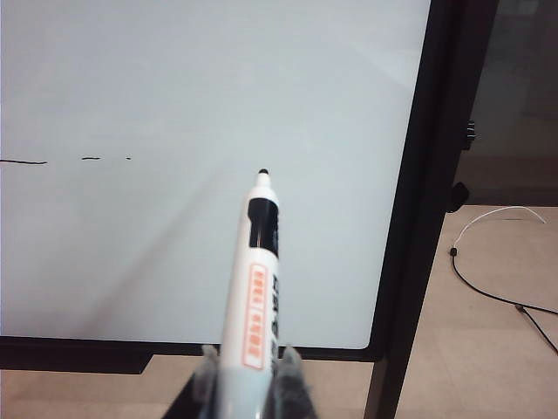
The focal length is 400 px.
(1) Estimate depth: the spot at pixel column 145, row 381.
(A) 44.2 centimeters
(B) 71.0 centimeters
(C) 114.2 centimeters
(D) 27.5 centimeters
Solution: C
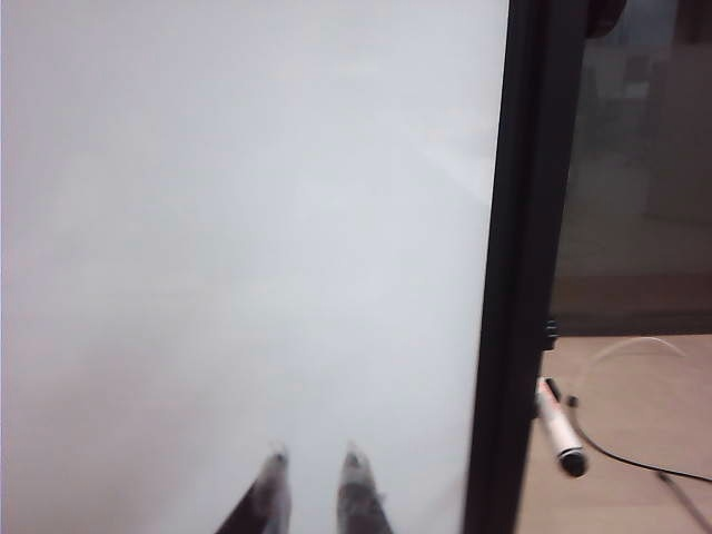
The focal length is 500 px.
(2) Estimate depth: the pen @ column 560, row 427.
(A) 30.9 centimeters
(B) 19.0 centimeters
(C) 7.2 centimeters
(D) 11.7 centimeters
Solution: A
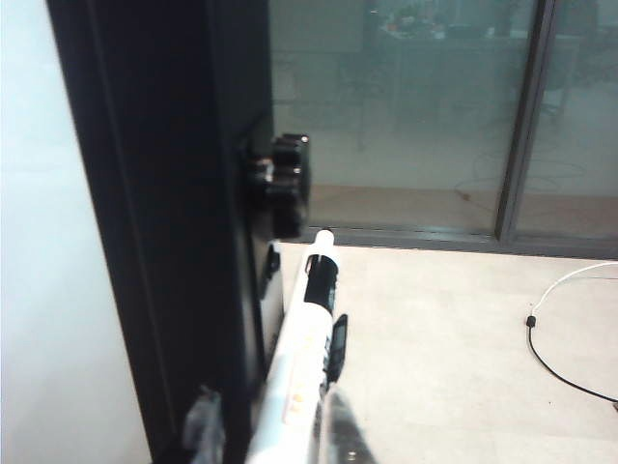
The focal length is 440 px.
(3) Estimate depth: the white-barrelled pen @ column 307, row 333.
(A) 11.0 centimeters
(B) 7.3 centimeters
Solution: A
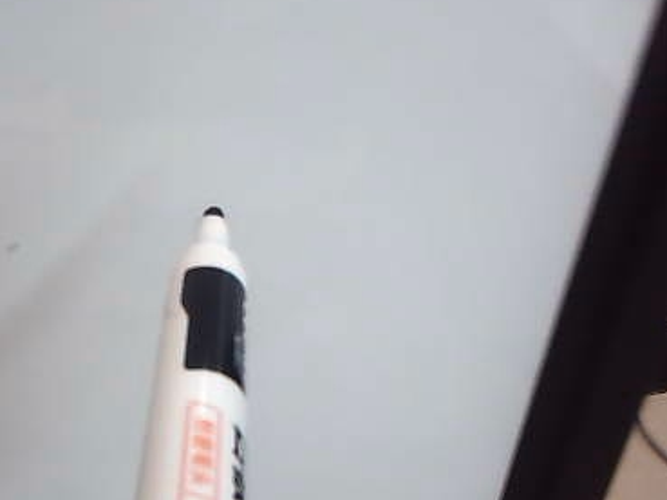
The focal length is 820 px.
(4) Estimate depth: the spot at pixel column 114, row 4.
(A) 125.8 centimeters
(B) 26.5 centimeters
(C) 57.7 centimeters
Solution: B
